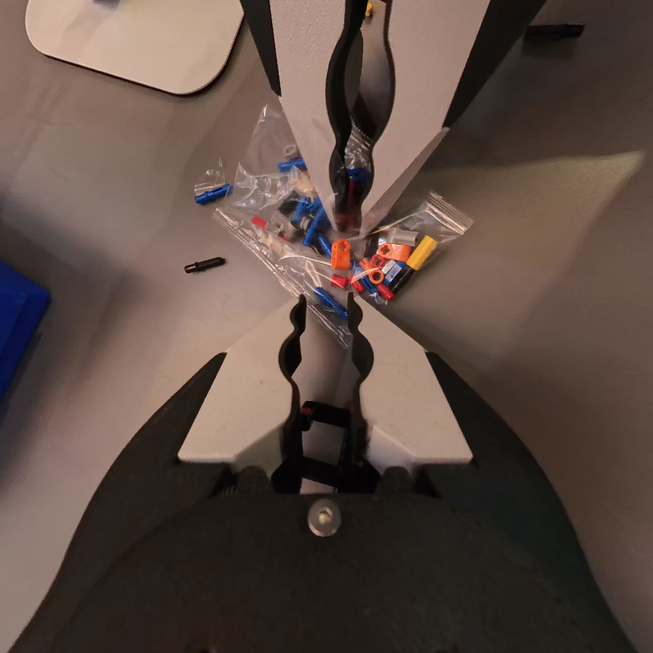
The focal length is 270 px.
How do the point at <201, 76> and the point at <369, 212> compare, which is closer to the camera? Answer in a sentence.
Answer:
Looking at the point at <201, 76> and the point at <369, 212>, the camera sits closer to the point at <369, 212>.
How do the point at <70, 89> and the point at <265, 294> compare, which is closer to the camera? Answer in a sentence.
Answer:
Looking at the point at <70, 89> and the point at <265, 294>, the camera sits closer to the point at <265, 294>.
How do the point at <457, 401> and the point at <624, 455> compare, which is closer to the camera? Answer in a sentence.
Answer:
Looking at the point at <457, 401> and the point at <624, 455>, the camera sits closer to the point at <457, 401>.
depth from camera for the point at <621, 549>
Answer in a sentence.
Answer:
The z-distance from the camera to the point at <621, 549> is 12.8 centimeters.
